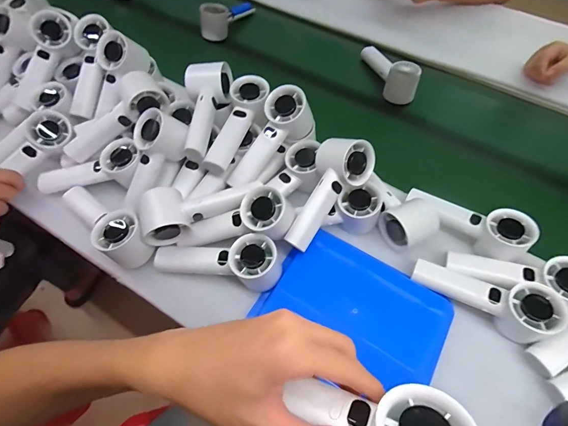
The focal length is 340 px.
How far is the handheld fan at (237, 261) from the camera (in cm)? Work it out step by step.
Endpoints: (157, 250), (280, 276)
Physical span: about 15.6 cm
Apparent span = sqrt((280 - 157)^2 + (276 - 250)^2) = 126 px
Distance from the camera = focal length * physical span / apparent span = 340 * 15.6 / 126 = 42.1 cm
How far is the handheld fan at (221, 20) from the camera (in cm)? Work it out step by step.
Endpoints: (199, 10), (256, 10)
Physical span: about 12.5 cm
Apparent span = 256 - 199 = 57 px
Distance from the camera = focal length * physical span / apparent span = 340 * 12.5 / 57 = 74.6 cm
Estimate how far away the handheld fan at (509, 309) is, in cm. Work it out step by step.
Endpoints: (420, 259), (563, 330)
Physical span: about 18.9 cm
Apparent span = sqrt((563 - 420)^2 + (330 - 259)^2) = 160 px
Distance from the camera = focal length * physical span / apparent span = 340 * 18.9 / 160 = 40.2 cm
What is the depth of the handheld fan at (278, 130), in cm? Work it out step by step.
Endpoints: (287, 84), (238, 186)
Physical span: about 16.0 cm
Apparent span = sqrt((287 - 238)^2 + (186 - 84)^2) = 113 px
Distance from the camera = focal length * physical span / apparent span = 340 * 16.0 / 113 = 48.1 cm
